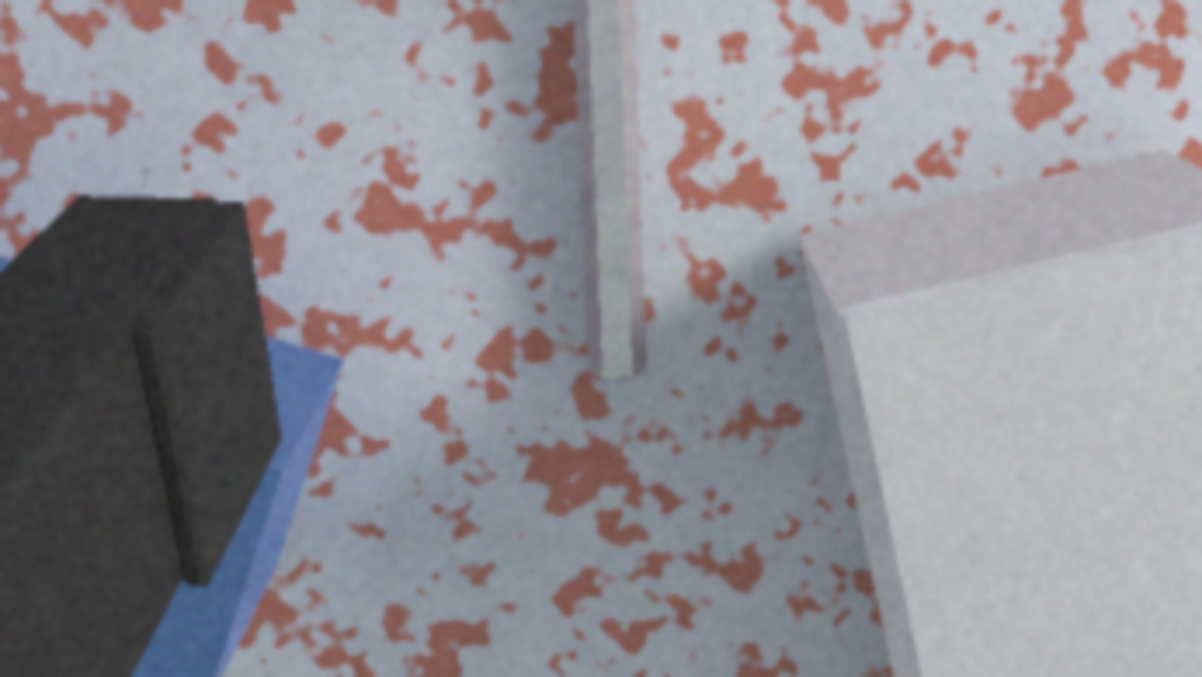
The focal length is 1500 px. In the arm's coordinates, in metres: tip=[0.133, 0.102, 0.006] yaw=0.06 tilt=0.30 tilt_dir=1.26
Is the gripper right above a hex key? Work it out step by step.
Hex key: at (599, 46)
Spot straight below the gripper: (774, 105)
Offset right in the picture ≈ -0.023 m
Offset up in the picture ≈ 0.008 m
Picture right, in the arm's axes = (cos(yaw), sin(yaw)) = (cos(0.06), sin(0.06)) = (0.998, 0.060)
Picture up, in the arm's axes = (-sin(yaw), cos(yaw)) = (-0.060, 0.998)
Move = offset right * picture right + offset up * picture up = -0.023 * (0.998, 0.060) + 0.008 * (-0.060, 0.998) = (-0.023, 0.007) m
Goal = tip + move = (0.133, 0.102) + (-0.023, 0.007) = (0.110, 0.109) m
Distance to move = sqrt((-0.023)^2 + 0.007^2) = 0.024 m
Lined up (within 0.02 m)? 0.024 >= 0.02, so no
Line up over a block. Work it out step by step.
Block: at (1089, 491)
Spot straight below the gripper: (774, 105)
Offset right in the picture ≈ 0.035 m
Offset up in the picture ≈ -0.039 m
Picture right, in the arm's axes = (cos(yaw), sin(yaw)) = (cos(0.06), sin(0.06)) = (0.998, 0.060)
Picture up, in the arm's axes = (-sin(yaw), cos(yaw)) = (-0.060, 0.998)
Move = offset right * picture right + offset up * picture up = 0.035 * (0.998, 0.060) + (-0.039) * (-0.060, 0.998) = (0.037, -0.037) m
Goal = tip + move = (0.133, 0.102) + (0.037, -0.037) = (0.170, 0.065) m
Distance to move = sqrt(0.037^2 + (-0.037)^2) = 0.052 m
Lined up to begin with (within 0.02 m)? 0.052 >= 0.02, so no
